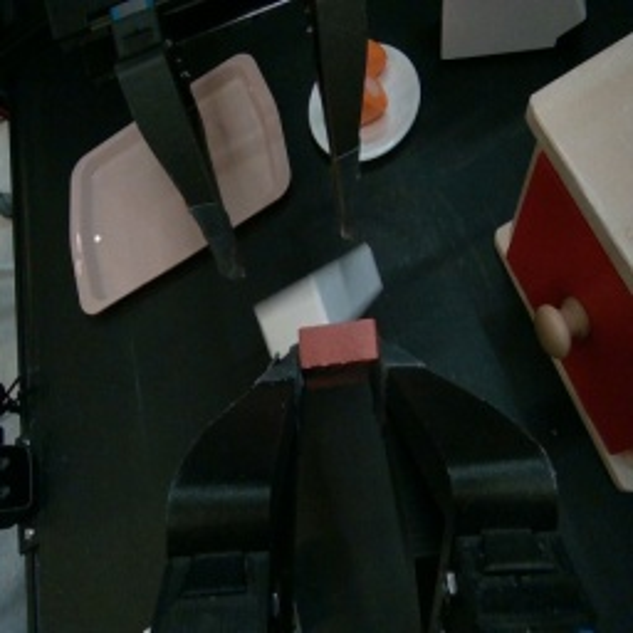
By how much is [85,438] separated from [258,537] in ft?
1.080

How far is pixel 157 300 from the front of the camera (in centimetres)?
35.9

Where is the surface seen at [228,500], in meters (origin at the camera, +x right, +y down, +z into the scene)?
(-0.017, 0.026, 0.072)

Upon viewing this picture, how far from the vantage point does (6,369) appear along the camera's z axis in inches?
14.83

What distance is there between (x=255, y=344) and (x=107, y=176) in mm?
238

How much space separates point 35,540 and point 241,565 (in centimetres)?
34.5

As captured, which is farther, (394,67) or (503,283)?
(394,67)

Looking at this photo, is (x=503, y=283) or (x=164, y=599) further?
(x=503, y=283)

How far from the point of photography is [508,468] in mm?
73

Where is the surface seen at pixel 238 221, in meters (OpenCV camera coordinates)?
(-0.073, -0.064, 0.354)

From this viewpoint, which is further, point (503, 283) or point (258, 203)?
point (258, 203)

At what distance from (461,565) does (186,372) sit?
0.963 ft

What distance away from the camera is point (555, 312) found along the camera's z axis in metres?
0.212

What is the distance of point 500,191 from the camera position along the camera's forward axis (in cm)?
31.2

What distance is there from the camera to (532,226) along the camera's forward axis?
23.9 cm

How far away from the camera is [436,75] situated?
14.16 inches

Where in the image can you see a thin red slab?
(337,344)

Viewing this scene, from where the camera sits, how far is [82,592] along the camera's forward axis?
0.968 ft
